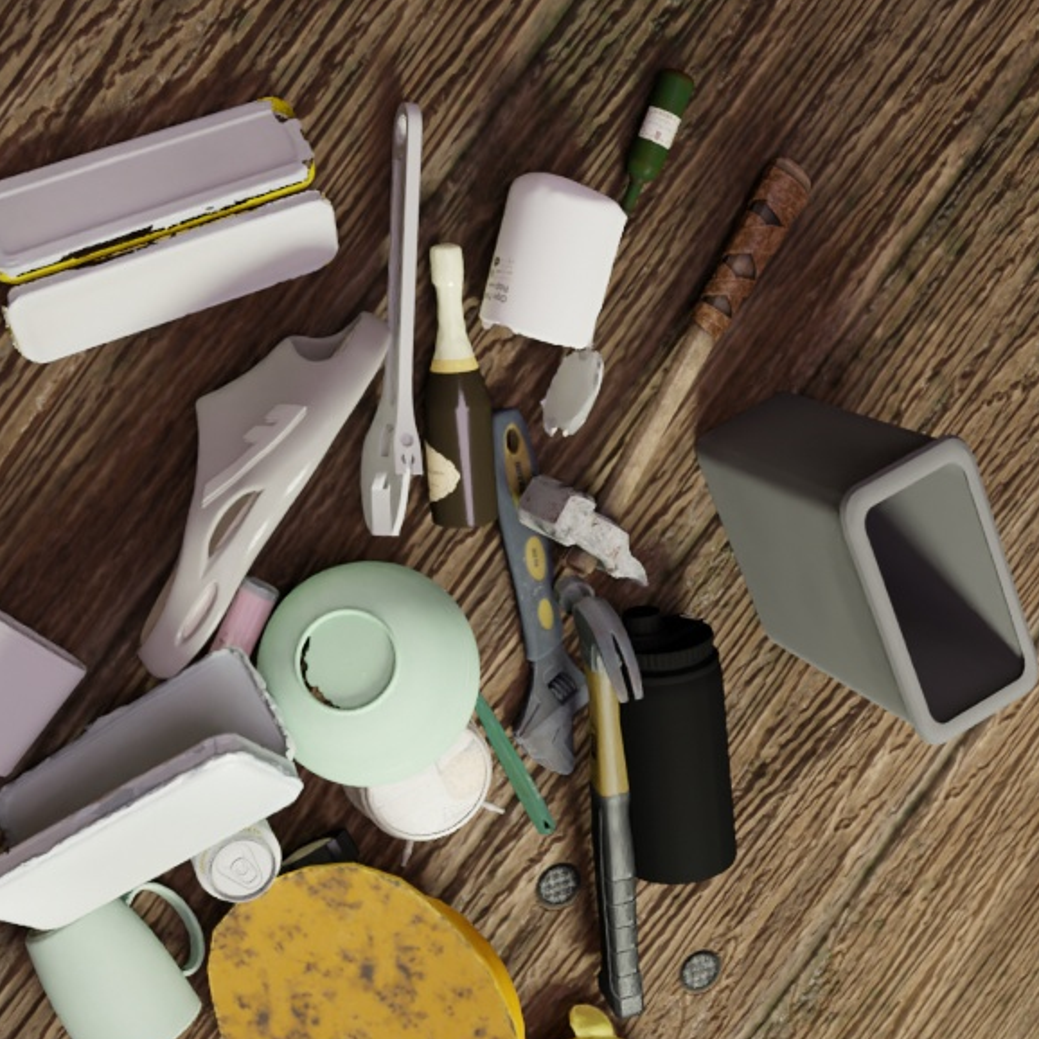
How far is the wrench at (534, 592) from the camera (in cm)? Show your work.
Opposite edges: (523, 417), (551, 772)
True size across the view ≈ 25.1 cm
Size in pixels = √((551 − 523)² + (772 − 417)²) = 356 px
Focal length ≈ 1650 px
Distance from the camera = focal length × true size ÷ size in pixels = 1650 × 25.1 ÷ 356 = 116.3 cm
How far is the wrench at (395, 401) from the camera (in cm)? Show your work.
Opposite edges: (398, 108), (395, 536)
True size across the view ≈ 27.5 cm
Size in pixels = √((398 − 395)² + (536 − 108)²) = 428 px
Distance from the camera = focal length × true size ÷ size in pixels = 1650 × 27.5 ÷ 428 = 106.0 cm
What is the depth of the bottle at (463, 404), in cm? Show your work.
Opposite edges: (449, 244), (460, 529)
True size across the view ≈ 18.9 cm
Size in pixels = √((460 − 449)² + (529 − 244)²) = 285 px
Distance from the camera = focal length × true size ÷ size in pixels = 1650 × 18.9 ÷ 285 = 109.4 cm
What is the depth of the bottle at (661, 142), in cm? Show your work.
Opposite edges: (681, 71), (627, 213)
True size across the view ≈ 10.2 cm
Size in pixels = √((681 − 627)² + (213 − 71)²) = 152 px
Distance from the camera = focal length × true size ÷ size in pixels = 1650 × 10.2 ÷ 152 = 110.7 cm
